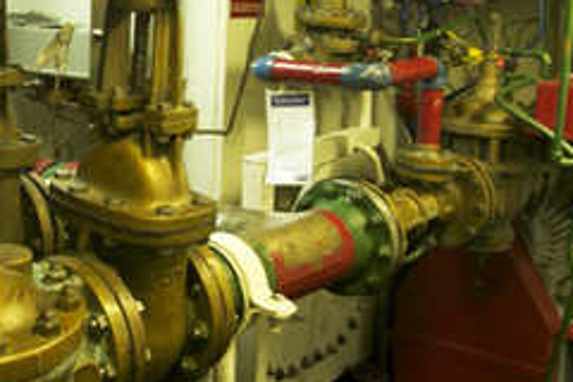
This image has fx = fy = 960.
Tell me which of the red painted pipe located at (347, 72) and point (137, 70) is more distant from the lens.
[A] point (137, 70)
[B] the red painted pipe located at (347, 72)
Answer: [B] the red painted pipe located at (347, 72)
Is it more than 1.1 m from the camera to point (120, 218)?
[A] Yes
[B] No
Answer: [A] Yes
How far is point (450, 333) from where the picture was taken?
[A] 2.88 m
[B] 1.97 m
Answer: [A] 2.88 m
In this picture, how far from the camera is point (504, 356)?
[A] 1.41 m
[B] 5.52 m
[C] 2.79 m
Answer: [C] 2.79 m
